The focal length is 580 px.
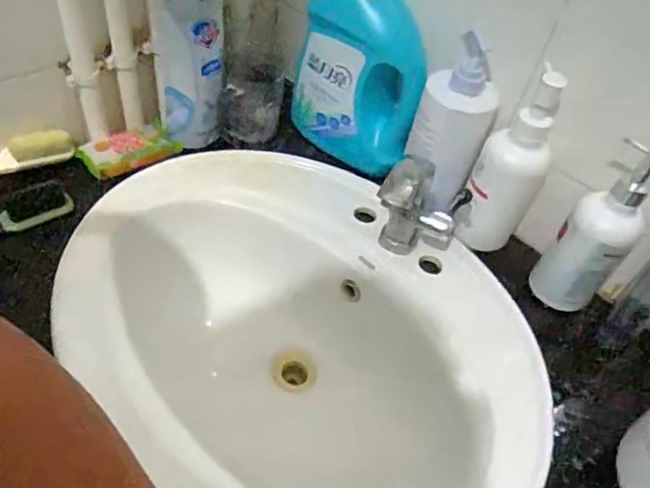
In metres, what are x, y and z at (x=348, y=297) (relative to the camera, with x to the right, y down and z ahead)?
(0.028, 0.063, 0.690)

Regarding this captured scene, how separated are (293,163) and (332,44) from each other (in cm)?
15.0

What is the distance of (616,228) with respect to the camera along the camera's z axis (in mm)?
590

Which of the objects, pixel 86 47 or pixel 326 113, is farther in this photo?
pixel 326 113

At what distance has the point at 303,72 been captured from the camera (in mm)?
766

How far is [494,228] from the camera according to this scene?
695mm

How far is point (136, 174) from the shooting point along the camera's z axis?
2.295ft

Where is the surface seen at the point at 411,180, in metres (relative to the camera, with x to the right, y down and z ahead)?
(0.086, -0.063, 0.590)

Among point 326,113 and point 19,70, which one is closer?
point 19,70

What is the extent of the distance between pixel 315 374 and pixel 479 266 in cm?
23.6

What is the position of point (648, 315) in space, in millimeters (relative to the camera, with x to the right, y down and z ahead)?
(336, 74, 627)

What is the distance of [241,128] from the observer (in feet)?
2.541

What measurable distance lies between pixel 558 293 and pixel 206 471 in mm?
417

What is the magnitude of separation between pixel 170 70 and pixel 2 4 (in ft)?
0.637

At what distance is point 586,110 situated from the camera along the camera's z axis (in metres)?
0.605

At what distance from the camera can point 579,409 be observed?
625 mm

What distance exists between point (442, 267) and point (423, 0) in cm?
34.1

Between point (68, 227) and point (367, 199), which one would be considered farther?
point (367, 199)

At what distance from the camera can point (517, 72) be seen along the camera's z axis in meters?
0.772

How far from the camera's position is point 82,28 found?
0.670 metres

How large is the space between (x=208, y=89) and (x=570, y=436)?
571 mm
